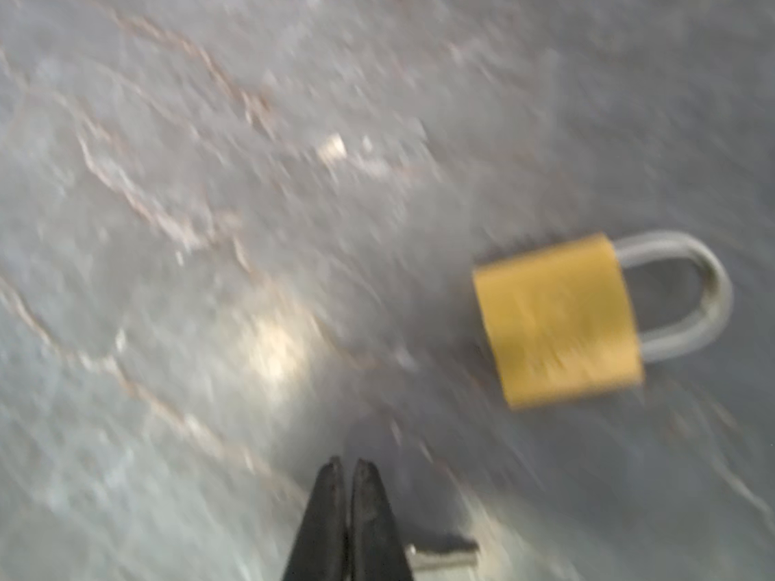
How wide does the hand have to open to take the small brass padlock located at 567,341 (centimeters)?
2.6

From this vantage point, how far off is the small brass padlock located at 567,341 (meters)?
0.082

